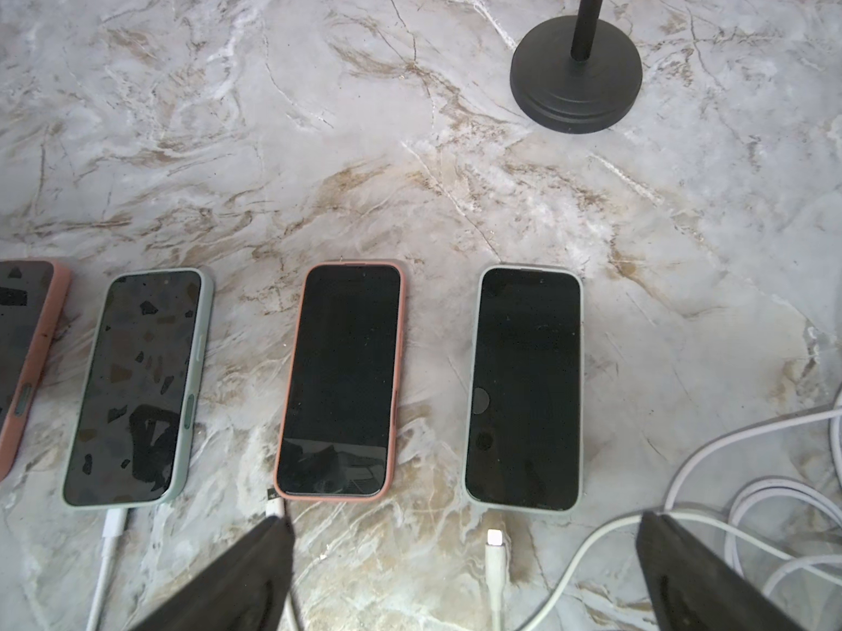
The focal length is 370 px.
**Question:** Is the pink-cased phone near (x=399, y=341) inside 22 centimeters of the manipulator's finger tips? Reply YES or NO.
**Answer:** YES

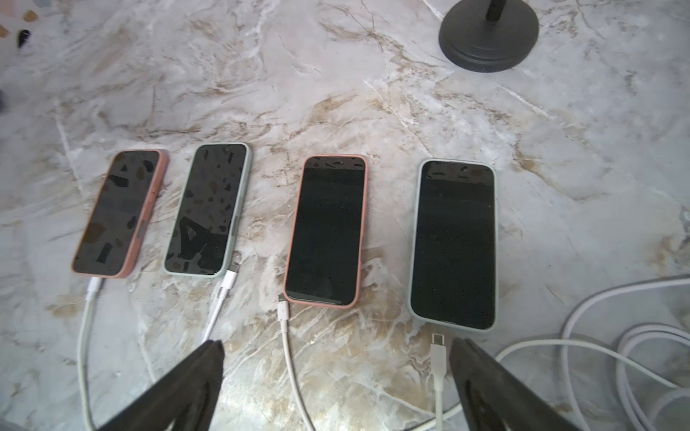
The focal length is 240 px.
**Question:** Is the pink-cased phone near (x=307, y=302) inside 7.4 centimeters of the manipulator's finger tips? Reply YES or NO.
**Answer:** NO

